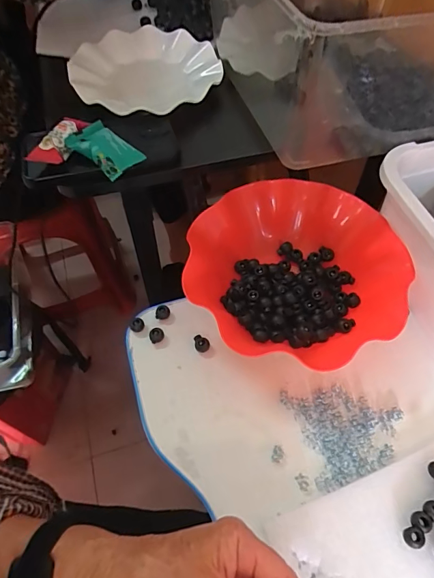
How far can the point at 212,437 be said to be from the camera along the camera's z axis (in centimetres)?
37.7

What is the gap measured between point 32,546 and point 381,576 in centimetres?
26.5

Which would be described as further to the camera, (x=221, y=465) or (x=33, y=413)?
(x=33, y=413)

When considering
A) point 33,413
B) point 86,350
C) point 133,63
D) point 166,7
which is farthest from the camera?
point 86,350

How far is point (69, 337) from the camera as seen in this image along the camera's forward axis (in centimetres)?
107.9

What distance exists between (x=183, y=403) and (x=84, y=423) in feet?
2.389

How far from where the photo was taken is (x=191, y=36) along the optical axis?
0.538 m

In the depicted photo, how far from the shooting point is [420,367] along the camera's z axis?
0.413m

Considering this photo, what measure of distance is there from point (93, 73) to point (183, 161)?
21.6cm

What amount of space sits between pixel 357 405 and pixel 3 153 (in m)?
0.684

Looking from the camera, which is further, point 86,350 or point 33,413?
point 86,350

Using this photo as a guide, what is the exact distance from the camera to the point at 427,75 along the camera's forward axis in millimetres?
481

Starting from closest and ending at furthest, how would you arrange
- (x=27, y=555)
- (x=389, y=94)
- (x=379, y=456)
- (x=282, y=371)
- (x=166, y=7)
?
(x=27, y=555)
(x=379, y=456)
(x=282, y=371)
(x=389, y=94)
(x=166, y=7)

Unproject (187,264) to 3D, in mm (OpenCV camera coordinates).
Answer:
(-29, -25, 398)

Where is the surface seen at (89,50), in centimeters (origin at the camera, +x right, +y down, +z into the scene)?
(-17.0, -31.8, 53.0)

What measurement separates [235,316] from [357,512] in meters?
0.206

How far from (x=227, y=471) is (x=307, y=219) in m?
0.293

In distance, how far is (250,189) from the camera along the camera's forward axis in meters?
0.470

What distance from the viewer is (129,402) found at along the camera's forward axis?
1039 millimetres

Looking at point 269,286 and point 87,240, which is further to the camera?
point 87,240

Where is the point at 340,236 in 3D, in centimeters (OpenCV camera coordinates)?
(14.4, -6.1, 46.2)

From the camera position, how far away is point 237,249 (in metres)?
0.483

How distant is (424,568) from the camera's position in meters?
0.310
